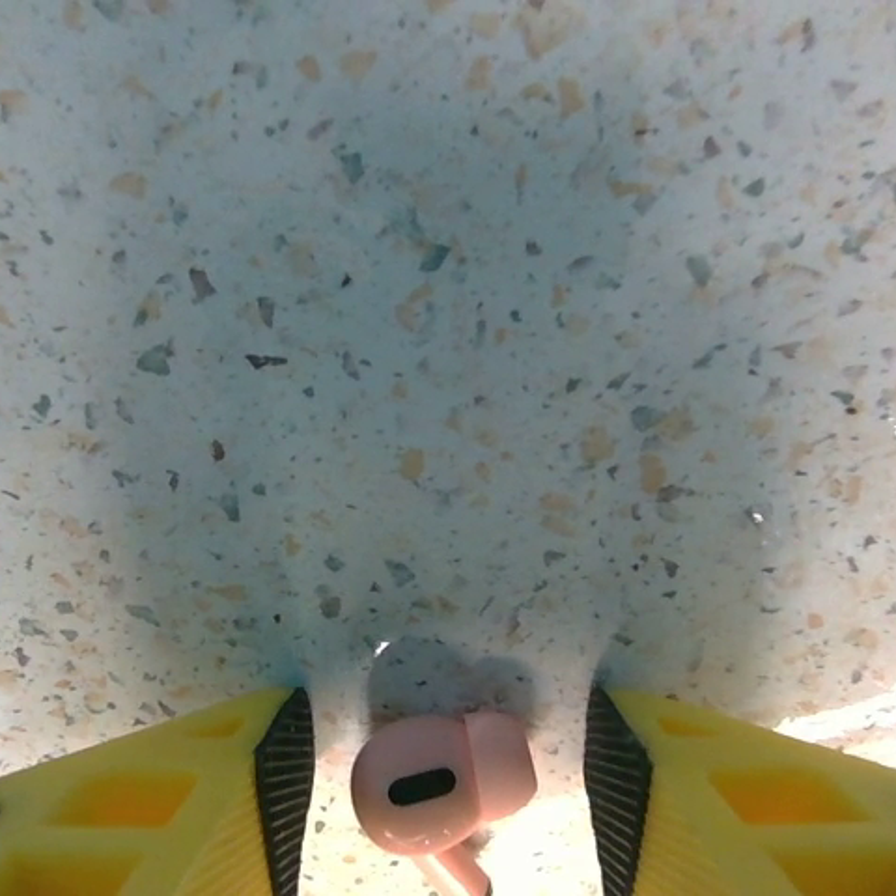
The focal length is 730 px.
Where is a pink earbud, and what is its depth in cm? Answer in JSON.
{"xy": [432, 775], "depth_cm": 8.2}
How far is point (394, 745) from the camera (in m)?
0.085
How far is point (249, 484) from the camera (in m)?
0.083
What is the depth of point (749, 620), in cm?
8.5
